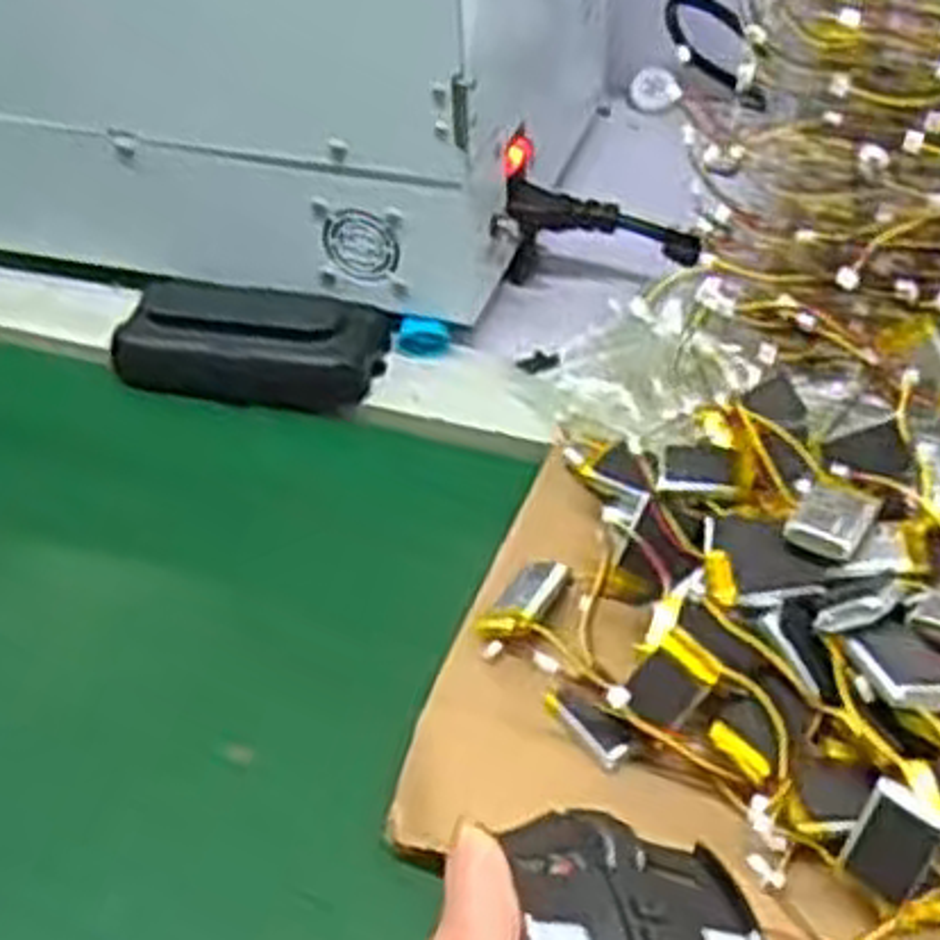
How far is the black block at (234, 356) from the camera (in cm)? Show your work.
Endpoints: (114, 331), (385, 365)
Real size ≈ 11.1 cm
Size in the image = √((385 − 114)² + (365 − 331)²) = 273 px
Focal length ≈ 1400 px
Depth = focal length × real size / size in the image = 1400 × 11.1 / 273 = 56.9 cm
